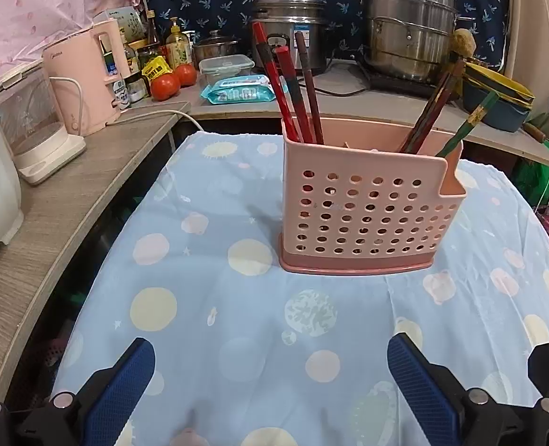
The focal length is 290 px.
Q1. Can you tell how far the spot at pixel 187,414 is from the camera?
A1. Along the camera's viewing axis, the spot at pixel 187,414 is 8 in out.

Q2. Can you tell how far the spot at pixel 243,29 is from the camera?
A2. Along the camera's viewing axis, the spot at pixel 243,29 is 38 in out.

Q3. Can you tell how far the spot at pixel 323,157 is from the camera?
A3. Along the camera's viewing axis, the spot at pixel 323,157 is 8 in out.

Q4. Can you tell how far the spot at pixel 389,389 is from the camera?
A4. Along the camera's viewing axis, the spot at pixel 389,389 is 8 in out.

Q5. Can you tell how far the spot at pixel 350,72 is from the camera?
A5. Along the camera's viewing axis, the spot at pixel 350,72 is 35 in out.

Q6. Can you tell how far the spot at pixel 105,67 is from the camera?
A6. Along the camera's viewing axis, the spot at pixel 105,67 is 20 in out.

